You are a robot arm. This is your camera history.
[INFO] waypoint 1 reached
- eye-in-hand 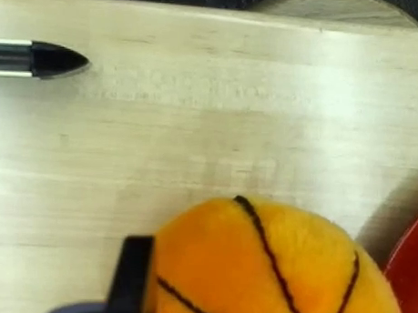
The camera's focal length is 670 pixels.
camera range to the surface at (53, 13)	13 in
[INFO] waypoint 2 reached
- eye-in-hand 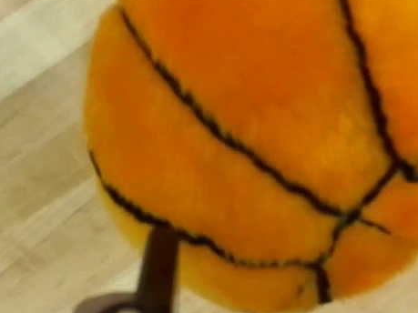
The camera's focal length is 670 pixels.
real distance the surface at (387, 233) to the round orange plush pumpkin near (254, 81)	2 in
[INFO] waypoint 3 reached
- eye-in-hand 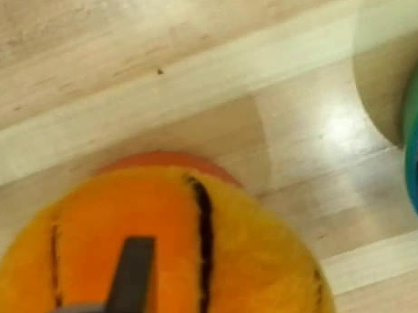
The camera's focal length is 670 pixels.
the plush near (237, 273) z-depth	8 in
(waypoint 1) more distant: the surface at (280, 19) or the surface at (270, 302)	The surface at (280, 19)
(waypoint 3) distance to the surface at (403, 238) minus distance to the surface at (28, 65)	2 in
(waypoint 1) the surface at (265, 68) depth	14 in
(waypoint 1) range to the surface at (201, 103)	14 in
